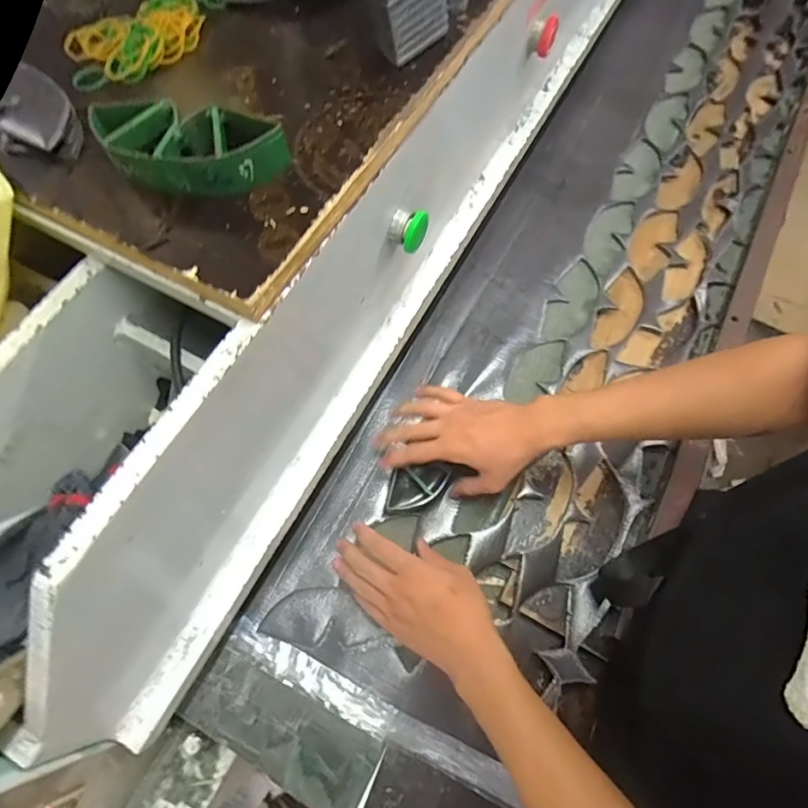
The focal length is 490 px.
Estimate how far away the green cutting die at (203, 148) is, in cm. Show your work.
Edges: (89, 127), (292, 156)
True size ~ 14.1 cm
Size in the image = sqrt((292 - 89)**2 + (156 - 127)**2) = 205 px
Distance = focal length * true size / size in the image = 490 * 14.1 / 205 = 33.7 cm
